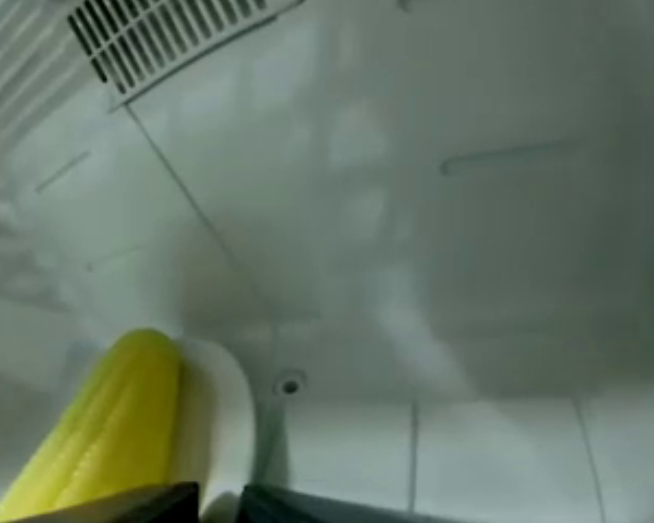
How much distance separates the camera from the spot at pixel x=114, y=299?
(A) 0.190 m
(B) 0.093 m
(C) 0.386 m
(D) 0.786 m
(A) 0.190 m
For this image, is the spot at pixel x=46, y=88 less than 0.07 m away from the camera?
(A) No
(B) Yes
(A) No
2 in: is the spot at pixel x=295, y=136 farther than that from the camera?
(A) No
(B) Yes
(B) Yes
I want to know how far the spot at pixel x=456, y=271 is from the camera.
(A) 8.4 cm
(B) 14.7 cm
(B) 14.7 cm
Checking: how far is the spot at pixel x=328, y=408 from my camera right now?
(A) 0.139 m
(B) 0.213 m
(A) 0.139 m
